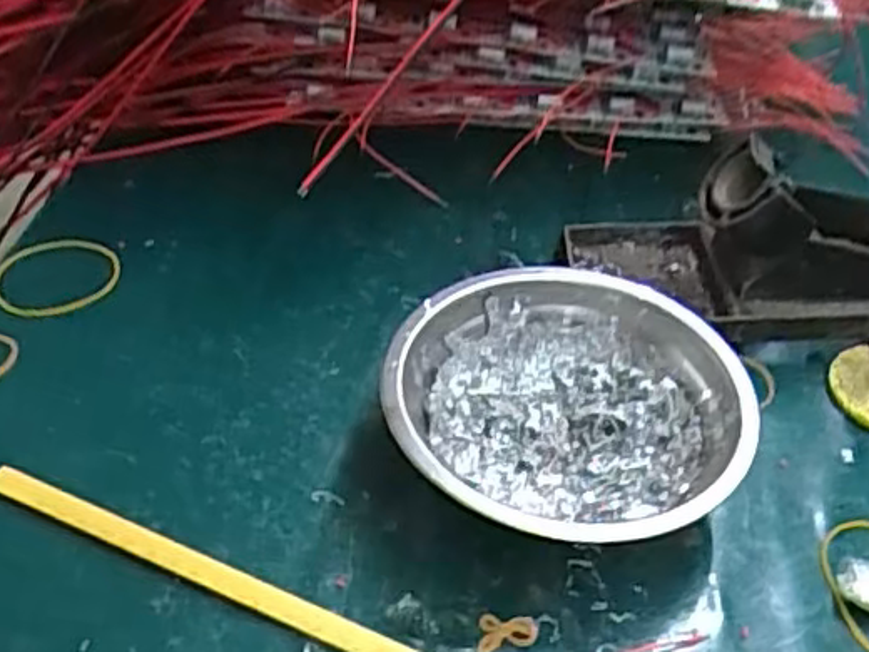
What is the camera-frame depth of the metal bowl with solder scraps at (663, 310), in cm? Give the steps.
Edges: (379, 403), (757, 403)
Actual size parallel to the image plane ≈ 13.7 cm
Size in the image = 757 − 379 = 378 px
Focal length ≈ 1010 px
Distance from the camera = focal length × actual size ÷ size in the image = 1010 × 13.7 ÷ 378 = 36.6 cm
